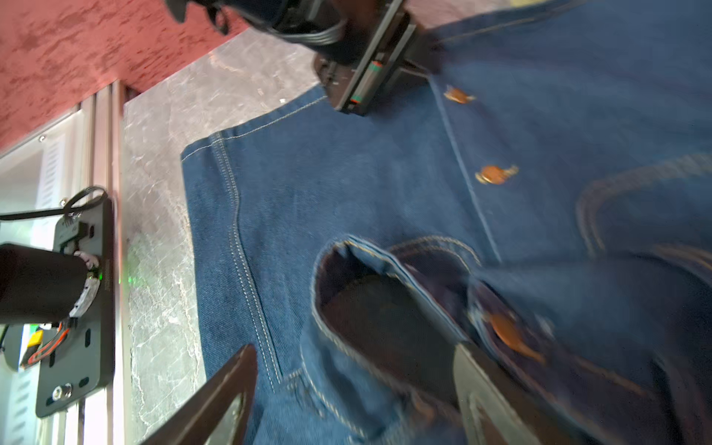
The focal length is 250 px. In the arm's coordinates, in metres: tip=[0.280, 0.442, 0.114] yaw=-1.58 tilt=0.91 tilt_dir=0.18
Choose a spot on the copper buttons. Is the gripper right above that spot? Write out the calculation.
Copper buttons: pixel (495, 175)
Spot straight below the gripper: (383, 351)
Gap right in the image ≈ 0.091 m
Gap up in the image ≈ 0.113 m
Image right, in the arm's axes = (cos(yaw), sin(yaw)) = (cos(-1.58), sin(-1.58)) = (-0.009, -1.000)
Image up, in the arm's axes = (-sin(yaw), cos(yaw)) = (1.000, -0.009)
Move = gap right × image right + gap up × image up = 0.091 × (-0.009, -1.000) + 0.113 × (1.000, -0.009) = (0.112, -0.092) m
New position = tip + move = (0.280, 0.442) + (0.112, -0.092) = (0.392, 0.350) m
Distance to move = √(0.112² + (-0.092)²) = 0.145 m
Lined up (within 0.02 m)? 0.145 ≥ 0.02, so no
